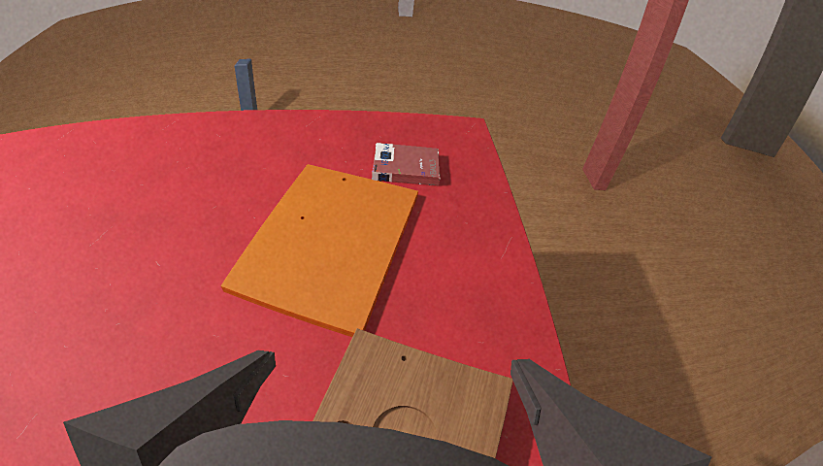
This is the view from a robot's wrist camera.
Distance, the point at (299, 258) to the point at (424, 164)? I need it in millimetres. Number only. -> 197
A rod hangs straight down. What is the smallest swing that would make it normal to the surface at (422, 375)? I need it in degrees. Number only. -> 0
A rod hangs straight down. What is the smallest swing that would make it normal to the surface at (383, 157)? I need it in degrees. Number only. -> 0
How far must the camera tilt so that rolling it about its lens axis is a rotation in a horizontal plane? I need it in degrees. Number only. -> 43
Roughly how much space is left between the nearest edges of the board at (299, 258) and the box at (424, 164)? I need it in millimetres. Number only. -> 9
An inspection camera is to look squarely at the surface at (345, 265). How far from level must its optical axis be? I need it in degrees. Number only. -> 90
